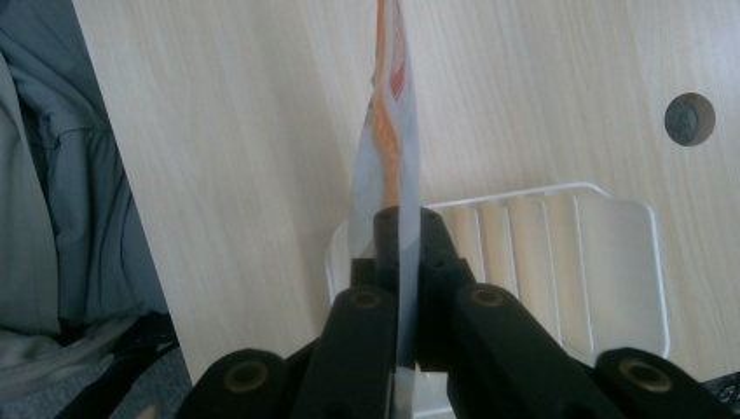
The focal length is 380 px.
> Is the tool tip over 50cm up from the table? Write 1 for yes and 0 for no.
0.
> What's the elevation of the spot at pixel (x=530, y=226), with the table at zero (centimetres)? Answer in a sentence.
Its height is 4.3cm.
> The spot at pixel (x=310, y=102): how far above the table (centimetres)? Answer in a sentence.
Its height is 0.0cm.
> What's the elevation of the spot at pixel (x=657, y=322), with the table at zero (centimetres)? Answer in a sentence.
Its height is 8.3cm.
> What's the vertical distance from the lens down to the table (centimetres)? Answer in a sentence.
The camera is at 34.3cm.
